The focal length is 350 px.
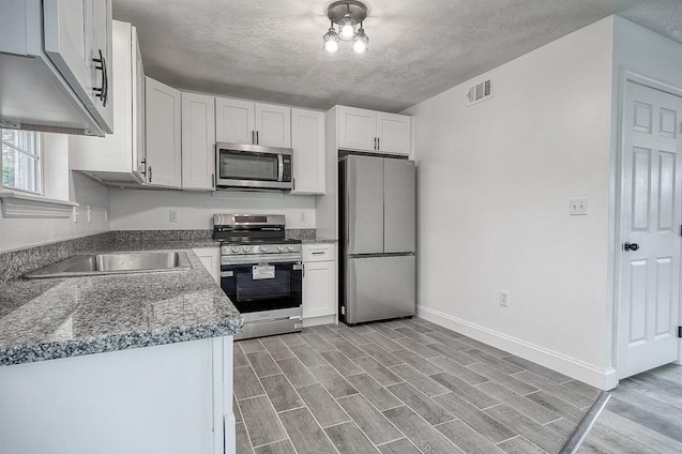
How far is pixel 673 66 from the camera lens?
100 inches

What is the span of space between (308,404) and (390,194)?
2.29 metres

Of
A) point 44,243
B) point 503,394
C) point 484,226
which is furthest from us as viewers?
point 484,226

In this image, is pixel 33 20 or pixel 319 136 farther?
pixel 319 136

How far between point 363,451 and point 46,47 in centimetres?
186

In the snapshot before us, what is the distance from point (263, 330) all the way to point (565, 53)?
3302mm

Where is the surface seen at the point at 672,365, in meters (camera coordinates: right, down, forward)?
(2.53, 1.06, 2.69)

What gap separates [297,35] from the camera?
98.4 inches

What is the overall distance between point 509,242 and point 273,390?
7.05 feet

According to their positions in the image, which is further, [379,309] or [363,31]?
[379,309]

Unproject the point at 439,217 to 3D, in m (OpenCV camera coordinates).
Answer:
(1.03, -0.10, 3.69)

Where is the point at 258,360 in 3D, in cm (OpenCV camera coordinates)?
(-65, 104, 276)

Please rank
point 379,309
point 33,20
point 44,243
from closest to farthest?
1. point 33,20
2. point 44,243
3. point 379,309

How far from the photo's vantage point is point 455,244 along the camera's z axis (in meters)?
3.47

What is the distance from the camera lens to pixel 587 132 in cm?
237

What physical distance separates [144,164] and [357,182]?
75.1 inches

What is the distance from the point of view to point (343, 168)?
3.74m

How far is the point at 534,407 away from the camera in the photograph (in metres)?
2.06

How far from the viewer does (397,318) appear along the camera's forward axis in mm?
3888

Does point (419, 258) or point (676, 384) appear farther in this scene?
point (419, 258)

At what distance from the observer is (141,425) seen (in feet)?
2.50

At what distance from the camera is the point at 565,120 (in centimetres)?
250

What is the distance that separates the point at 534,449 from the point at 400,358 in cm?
119
